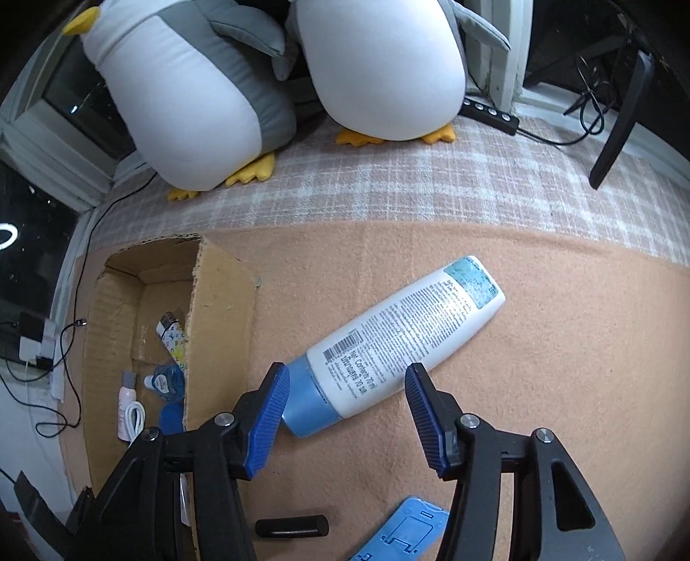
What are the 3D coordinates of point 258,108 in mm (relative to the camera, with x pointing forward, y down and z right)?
(171, -159, -73)

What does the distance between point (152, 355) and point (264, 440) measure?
0.631ft

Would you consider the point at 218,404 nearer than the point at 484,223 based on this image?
Yes

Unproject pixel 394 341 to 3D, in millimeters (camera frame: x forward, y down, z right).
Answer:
(131, 21, 24)

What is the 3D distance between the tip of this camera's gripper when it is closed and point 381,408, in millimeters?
39

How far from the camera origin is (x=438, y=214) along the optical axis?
175 mm

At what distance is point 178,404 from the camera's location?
163 mm

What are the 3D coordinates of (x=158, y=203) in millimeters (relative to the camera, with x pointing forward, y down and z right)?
(276, -128, -252)

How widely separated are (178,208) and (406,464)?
334 mm

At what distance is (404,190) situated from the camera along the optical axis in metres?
0.187

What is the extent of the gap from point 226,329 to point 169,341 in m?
0.076

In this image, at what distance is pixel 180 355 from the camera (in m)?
0.170

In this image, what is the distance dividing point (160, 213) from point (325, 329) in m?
0.275

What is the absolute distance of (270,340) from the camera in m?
0.177

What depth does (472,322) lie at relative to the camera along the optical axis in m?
0.130

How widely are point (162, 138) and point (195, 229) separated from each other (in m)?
0.102

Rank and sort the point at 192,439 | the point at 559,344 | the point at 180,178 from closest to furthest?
1. the point at 192,439
2. the point at 559,344
3. the point at 180,178

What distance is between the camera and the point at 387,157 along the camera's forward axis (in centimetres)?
20.0

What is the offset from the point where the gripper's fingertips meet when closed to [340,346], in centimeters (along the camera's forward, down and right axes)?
(0.8, -1.2, -0.4)

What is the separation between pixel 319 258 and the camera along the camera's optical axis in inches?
7.29

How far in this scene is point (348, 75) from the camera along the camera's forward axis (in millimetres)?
134

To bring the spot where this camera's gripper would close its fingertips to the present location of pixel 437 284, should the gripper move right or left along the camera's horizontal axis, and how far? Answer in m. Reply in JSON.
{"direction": "right", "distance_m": 0.049}

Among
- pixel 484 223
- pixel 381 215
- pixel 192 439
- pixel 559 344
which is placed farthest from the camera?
pixel 381 215

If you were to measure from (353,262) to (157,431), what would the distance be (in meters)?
0.149

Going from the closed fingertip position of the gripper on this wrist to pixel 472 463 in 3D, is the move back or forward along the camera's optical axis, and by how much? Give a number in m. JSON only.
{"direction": "back", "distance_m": 0.074}

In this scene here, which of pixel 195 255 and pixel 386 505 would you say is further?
pixel 195 255

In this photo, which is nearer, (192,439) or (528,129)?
(192,439)
